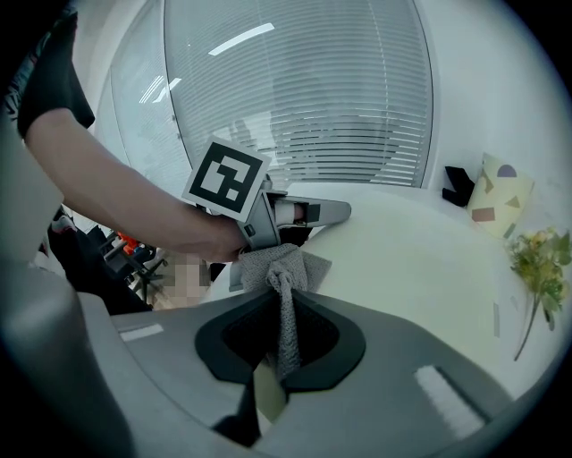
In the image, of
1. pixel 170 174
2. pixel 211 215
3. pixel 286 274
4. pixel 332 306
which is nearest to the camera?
pixel 332 306

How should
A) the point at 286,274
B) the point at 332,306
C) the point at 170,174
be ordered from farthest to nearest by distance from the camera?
1. the point at 170,174
2. the point at 286,274
3. the point at 332,306

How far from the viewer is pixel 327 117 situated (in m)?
0.373

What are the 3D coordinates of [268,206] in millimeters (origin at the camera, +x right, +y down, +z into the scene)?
(-16, -17, 116)

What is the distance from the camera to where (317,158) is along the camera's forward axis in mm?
474

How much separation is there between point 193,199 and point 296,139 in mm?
471

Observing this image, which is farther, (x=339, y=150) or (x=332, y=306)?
(x=339, y=150)

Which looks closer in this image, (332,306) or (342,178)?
(332,306)

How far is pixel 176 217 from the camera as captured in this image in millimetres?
107

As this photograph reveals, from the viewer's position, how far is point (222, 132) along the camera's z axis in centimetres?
50.4

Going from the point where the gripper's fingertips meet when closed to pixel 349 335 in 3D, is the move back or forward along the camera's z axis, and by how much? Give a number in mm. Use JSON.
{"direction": "back", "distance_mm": 60}

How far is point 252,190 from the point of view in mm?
112

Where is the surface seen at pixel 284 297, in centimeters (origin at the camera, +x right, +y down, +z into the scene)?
(-0.2, 5.2, 9.1)

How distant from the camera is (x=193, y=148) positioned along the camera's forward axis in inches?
23.08

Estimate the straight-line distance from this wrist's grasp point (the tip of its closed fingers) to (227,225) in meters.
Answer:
0.079

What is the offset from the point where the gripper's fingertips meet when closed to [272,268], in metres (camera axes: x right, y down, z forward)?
(-0.005, -0.017, 0.003)

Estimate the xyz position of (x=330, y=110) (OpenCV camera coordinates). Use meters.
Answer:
(0.143, -0.380, 0.355)

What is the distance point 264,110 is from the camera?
408 millimetres

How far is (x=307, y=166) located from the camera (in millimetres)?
504

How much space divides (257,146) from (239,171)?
19.41 inches

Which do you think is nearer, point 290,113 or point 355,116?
point 355,116

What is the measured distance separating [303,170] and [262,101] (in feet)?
1.017

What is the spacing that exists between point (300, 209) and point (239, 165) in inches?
2.98

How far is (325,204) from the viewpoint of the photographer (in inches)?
5.84

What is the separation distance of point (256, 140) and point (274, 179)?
180 mm

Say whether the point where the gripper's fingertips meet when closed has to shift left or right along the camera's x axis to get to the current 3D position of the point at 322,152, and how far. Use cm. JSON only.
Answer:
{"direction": "right", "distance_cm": 13.7}

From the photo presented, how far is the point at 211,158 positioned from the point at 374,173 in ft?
1.729
